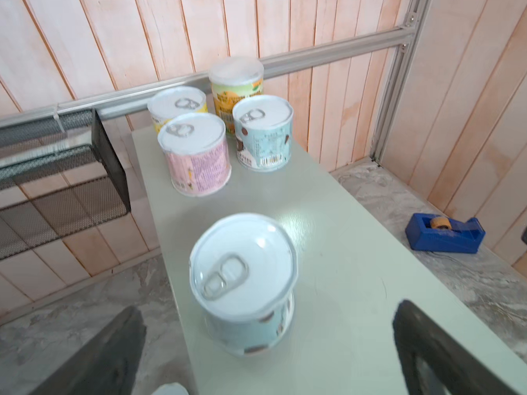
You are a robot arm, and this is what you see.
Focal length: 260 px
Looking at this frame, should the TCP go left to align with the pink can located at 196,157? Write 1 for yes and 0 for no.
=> 1
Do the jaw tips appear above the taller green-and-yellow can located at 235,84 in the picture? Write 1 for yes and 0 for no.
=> 0
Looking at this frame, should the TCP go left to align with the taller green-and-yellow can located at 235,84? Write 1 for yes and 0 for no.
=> 1
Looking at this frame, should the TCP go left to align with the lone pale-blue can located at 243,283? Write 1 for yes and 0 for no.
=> 1
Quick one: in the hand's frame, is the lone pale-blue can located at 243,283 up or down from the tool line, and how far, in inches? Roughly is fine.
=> down 2 in
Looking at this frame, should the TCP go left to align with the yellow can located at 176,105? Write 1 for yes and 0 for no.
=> 1
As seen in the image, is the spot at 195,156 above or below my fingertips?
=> above
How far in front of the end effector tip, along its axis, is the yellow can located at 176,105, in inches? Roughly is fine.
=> 11 in
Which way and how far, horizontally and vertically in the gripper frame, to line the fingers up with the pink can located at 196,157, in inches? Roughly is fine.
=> left 3 in and down 1 in
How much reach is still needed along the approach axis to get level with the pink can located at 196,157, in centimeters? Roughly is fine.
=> 19 cm
